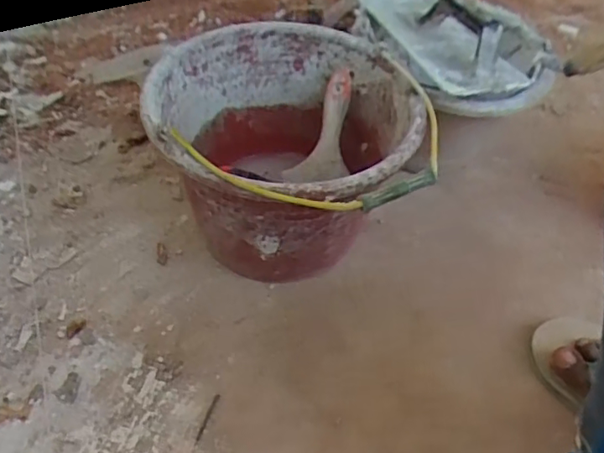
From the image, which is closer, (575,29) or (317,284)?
(317,284)

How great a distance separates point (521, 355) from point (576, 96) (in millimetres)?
507

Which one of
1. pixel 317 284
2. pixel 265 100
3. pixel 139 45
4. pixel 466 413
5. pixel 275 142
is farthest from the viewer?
pixel 139 45

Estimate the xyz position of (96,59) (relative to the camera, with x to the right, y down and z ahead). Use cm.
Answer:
(-36.3, -29.7, 99.5)

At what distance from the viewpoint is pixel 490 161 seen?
0.787 metres

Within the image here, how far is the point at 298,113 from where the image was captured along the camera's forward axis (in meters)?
0.733

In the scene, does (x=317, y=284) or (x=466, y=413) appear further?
(x=317, y=284)

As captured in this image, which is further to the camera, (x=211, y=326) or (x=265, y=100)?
(x=265, y=100)

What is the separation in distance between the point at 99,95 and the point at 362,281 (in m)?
0.543

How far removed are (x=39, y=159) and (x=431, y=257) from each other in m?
0.550

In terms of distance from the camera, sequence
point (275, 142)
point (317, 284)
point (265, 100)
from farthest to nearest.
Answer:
point (275, 142)
point (265, 100)
point (317, 284)

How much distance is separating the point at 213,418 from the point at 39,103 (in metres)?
0.601

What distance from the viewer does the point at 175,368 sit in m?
0.567

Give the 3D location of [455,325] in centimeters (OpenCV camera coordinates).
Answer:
(16.9, 11.0, 61.9)

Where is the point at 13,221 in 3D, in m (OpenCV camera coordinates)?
(-0.358, -0.006, 0.695)

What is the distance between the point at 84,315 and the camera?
60.3 cm

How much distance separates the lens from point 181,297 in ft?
2.048

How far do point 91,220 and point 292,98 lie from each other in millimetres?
298

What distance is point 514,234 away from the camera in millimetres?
712

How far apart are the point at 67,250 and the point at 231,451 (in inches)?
12.55

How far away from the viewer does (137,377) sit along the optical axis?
0.558 metres

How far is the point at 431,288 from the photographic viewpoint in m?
0.656

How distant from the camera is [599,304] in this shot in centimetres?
63.6
